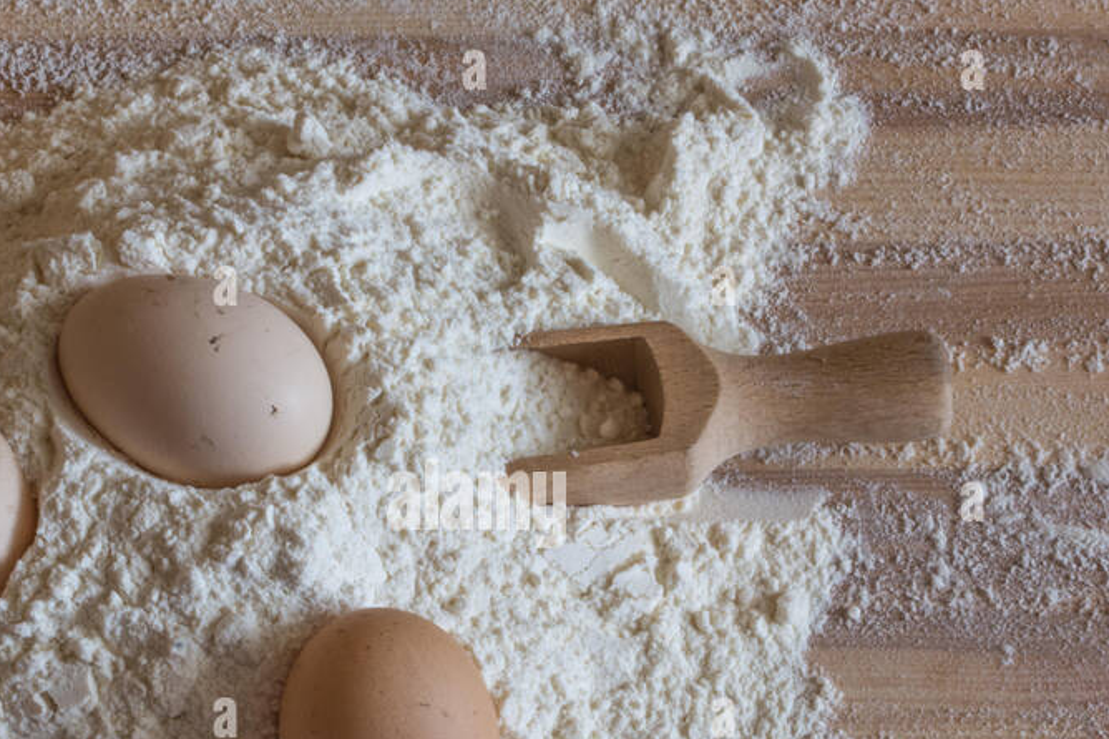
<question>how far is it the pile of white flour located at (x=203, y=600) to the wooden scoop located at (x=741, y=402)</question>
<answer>That's roughly 12.2 cm.</answer>
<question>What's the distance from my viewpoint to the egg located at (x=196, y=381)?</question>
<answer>Looks like 44.4 cm.</answer>
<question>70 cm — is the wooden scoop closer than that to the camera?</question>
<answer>yes</answer>
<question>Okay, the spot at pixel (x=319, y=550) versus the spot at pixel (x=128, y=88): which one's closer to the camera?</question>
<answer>Closer: the spot at pixel (x=319, y=550)</answer>
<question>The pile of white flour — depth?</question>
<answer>It's 44.6 cm away.</answer>
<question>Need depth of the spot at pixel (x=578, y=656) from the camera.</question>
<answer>It's roughly 48.2 cm from the lens.</answer>
